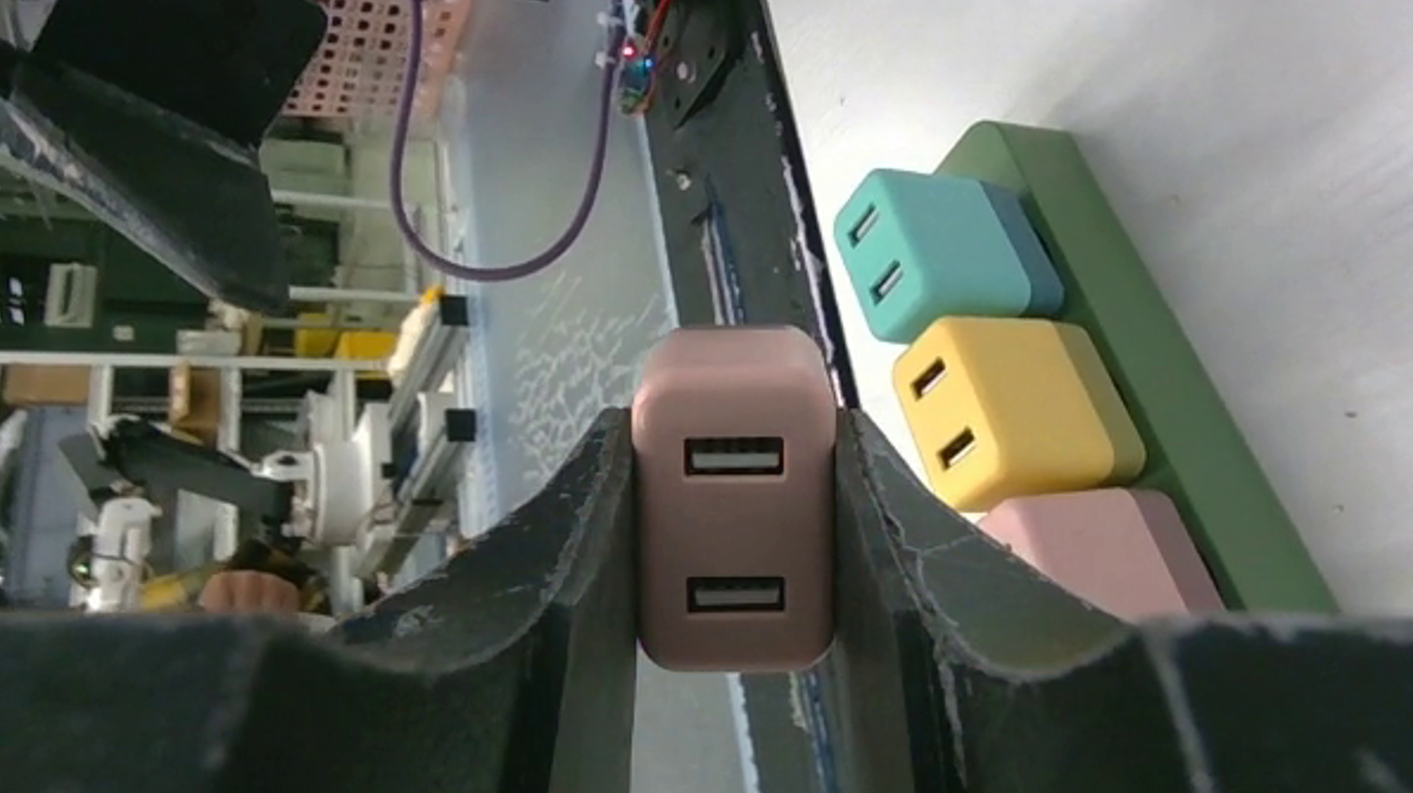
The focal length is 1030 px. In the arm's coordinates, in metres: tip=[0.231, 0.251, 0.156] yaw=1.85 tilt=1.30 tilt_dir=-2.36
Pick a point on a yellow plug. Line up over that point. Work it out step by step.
Yellow plug: pixel (1017, 416)
Where the gripper would land: (1339, 427)
Error right in the image ≈ -0.029 m
Error up in the image ≈ 0.003 m
Image right, in the arm's axes = (cos(yaw), sin(yaw)) = (cos(1.85), sin(1.85)) = (-0.276, 0.961)
Image up, in the arm's axes = (-sin(yaw), cos(yaw)) = (-0.961, -0.276)
Move = error right * image right + error up * image up = -0.029 * (-0.276, 0.961) + 0.003 * (-0.961, -0.276) = (0.005, -0.029) m
Target = tip + move = (0.231, 0.251) + (0.005, -0.029) = (0.236, 0.222) m
Length of the move = sqrt(0.005^2 + (-0.029)^2) = 0.029 m
Lined up before moving (within 0.02 m)? 0.029 >= 0.02, so no
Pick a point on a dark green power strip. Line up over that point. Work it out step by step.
Dark green power strip: pixel (1024, 160)
Where the gripper would land: (1339, 427)
Error right in the image ≈ -0.067 m
Error up in the image ≈ 0.072 m
Image right, in the arm's axes = (cos(yaw), sin(yaw)) = (cos(1.85), sin(1.85)) = (-0.276, 0.961)
Image up, in the arm's axes = (-sin(yaw), cos(yaw)) = (-0.961, -0.276)
Move = error right * image right + error up * image up = -0.067 * (-0.276, 0.961) + 0.072 * (-0.961, -0.276) = (-0.051, -0.084) m
Target = tip + move = (0.231, 0.251) + (-0.051, -0.084) = (0.180, 0.167) m
Length of the move = sqrt((-0.051)^2 + (-0.084)^2) = 0.098 m
Lined up before moving (within 0.02 m)? 0.098 >= 0.02, so no
